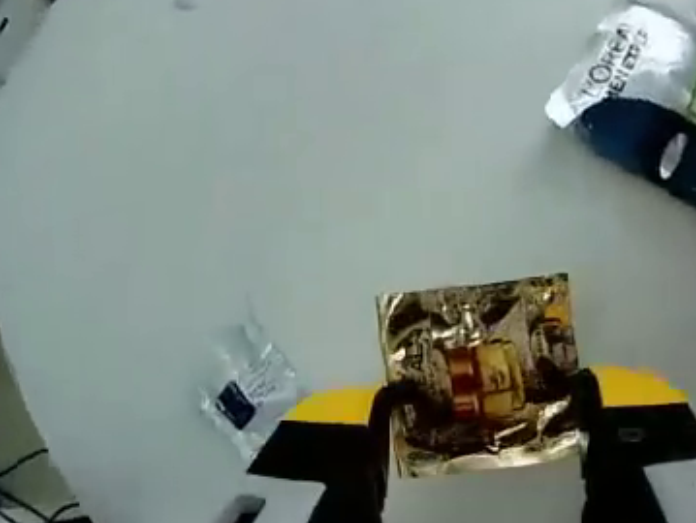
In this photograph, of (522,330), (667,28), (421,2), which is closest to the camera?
(522,330)

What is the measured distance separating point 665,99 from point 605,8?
7.2 centimetres

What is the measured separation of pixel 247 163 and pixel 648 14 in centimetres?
25.5

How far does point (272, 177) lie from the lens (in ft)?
0.755

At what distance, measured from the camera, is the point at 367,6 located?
0.748 ft

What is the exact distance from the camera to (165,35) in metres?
0.314

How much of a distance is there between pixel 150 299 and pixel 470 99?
237mm

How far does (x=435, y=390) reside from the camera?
0.390ft

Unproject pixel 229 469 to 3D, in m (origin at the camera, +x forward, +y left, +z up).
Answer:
(0.217, 0.077, -0.124)

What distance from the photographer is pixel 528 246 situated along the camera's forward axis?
6.70 inches

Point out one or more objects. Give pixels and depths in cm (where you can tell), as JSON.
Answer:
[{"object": "gold foil sachet", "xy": [477, 369], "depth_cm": 11.5}, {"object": "white table", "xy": [316, 92], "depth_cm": 22.9}, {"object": "small clear sachet", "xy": [245, 384]}]

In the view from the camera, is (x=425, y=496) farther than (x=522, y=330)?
Yes

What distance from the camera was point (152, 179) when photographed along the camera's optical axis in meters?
0.276

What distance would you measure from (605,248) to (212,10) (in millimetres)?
343

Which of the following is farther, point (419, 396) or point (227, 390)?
point (227, 390)

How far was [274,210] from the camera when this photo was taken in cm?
22.6

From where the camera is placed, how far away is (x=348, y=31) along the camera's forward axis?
0.752 feet

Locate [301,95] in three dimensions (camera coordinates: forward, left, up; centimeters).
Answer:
(23.3, 3.1, 9.7)
